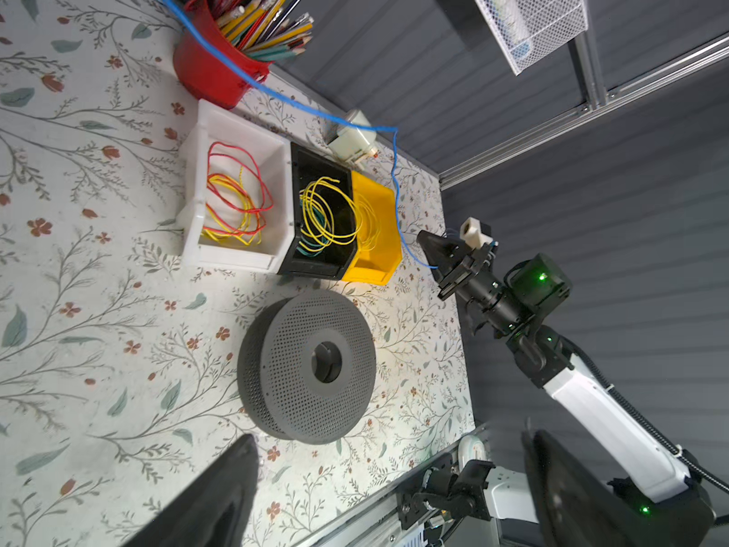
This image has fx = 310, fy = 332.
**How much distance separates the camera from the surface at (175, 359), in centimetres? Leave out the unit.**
38.2

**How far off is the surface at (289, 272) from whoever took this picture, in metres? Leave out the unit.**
0.477

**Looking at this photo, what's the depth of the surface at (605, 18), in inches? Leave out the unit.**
20.9

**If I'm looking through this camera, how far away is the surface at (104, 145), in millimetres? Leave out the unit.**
379

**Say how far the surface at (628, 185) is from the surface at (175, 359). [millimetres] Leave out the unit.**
942

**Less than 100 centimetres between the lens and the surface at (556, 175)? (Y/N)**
Y

